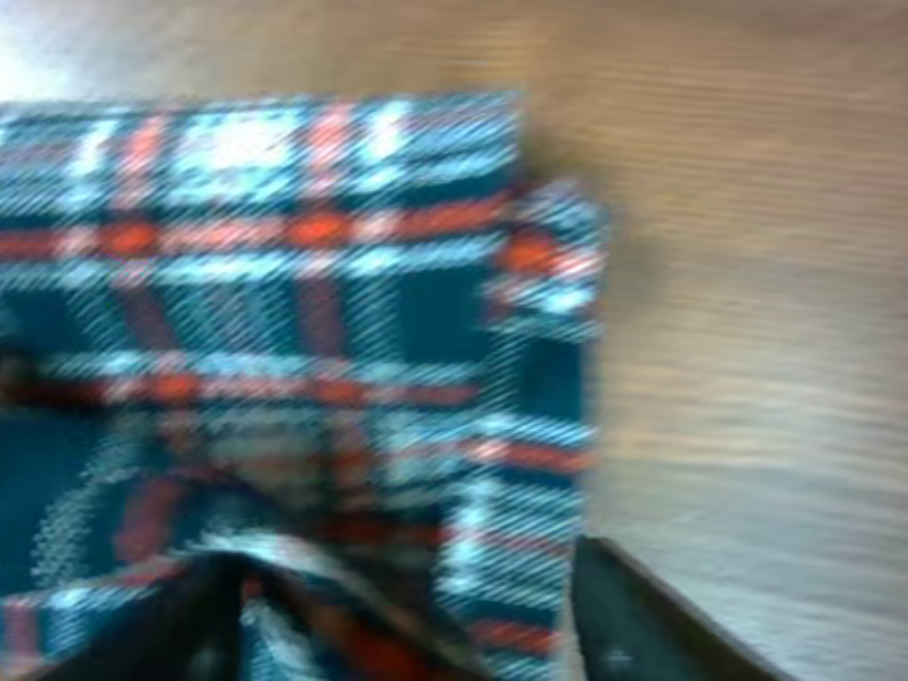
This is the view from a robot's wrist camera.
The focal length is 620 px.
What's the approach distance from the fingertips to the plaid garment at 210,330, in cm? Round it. approx. 5 cm
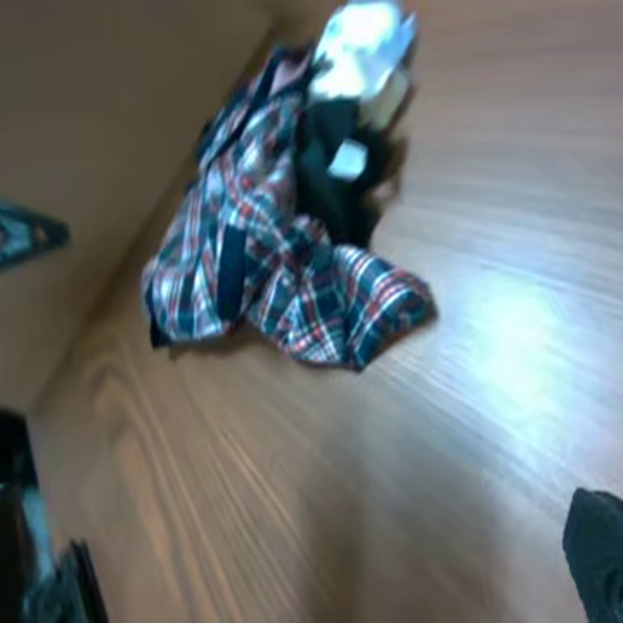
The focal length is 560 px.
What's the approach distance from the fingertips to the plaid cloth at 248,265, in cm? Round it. approx. 38 cm
